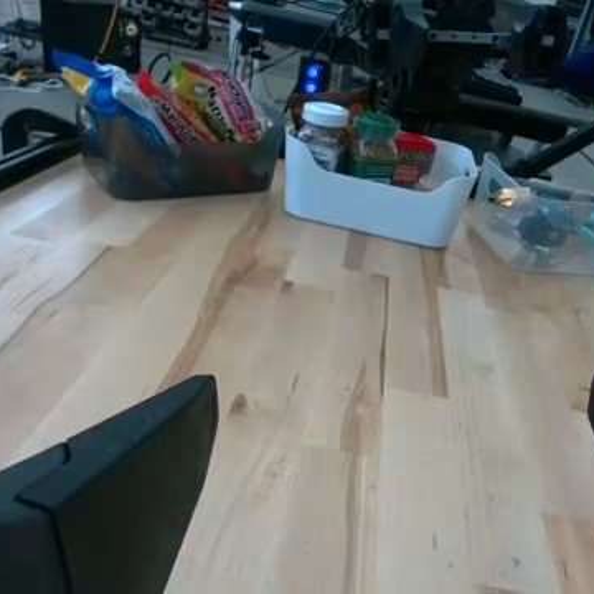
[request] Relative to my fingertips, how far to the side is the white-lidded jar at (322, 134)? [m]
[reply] Left 0.046 m
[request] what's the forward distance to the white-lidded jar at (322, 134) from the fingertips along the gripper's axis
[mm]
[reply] 444 mm
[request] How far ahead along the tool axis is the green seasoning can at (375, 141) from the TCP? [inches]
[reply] 17.5 in
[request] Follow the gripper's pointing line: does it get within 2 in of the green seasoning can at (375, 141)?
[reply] Yes
